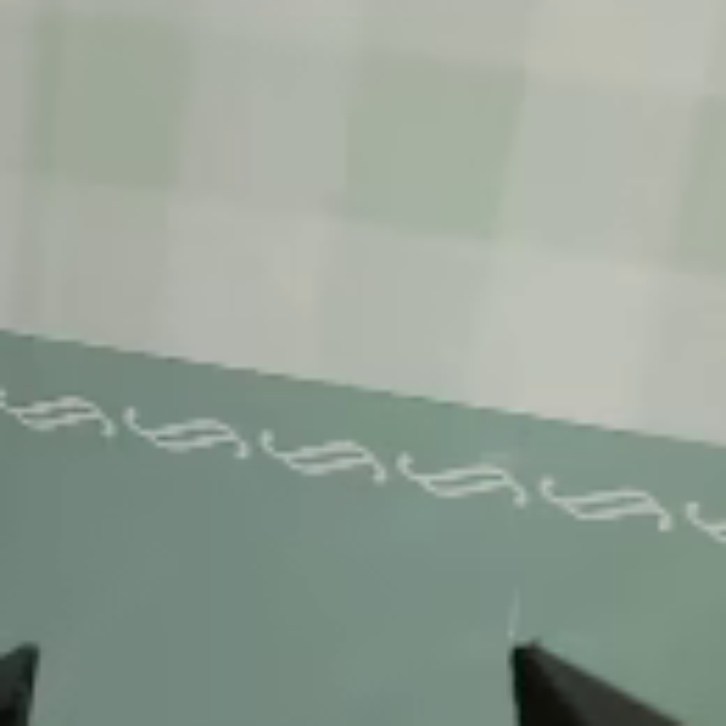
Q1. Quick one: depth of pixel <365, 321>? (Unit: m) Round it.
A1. 0.31

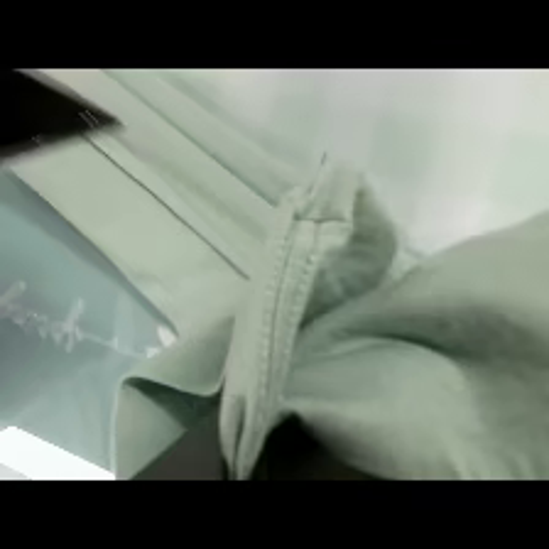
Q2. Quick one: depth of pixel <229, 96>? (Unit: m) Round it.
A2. 0.40

